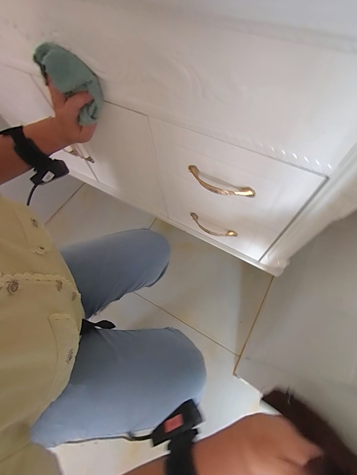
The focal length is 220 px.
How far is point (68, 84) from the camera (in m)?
0.30
